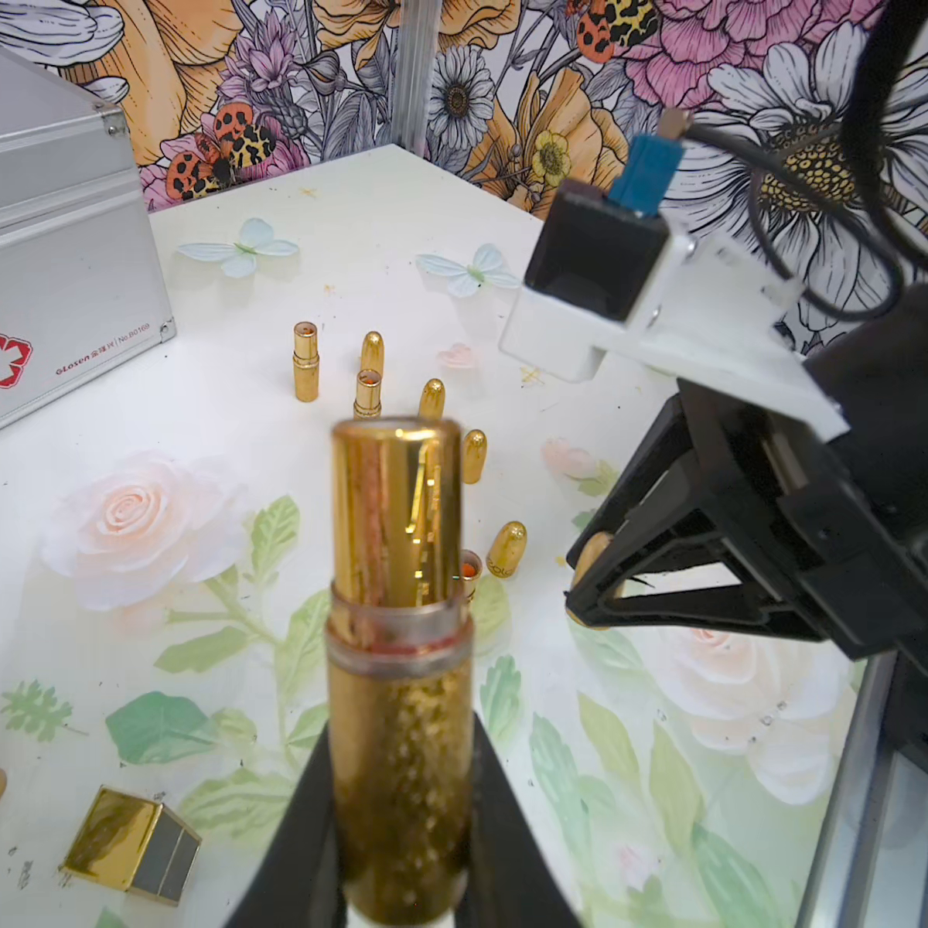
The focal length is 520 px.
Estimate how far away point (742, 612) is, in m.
0.174
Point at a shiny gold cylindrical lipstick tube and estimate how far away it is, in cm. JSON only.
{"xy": [378, 520], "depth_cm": 5.9}
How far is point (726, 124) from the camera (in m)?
0.544
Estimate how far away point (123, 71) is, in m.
0.519
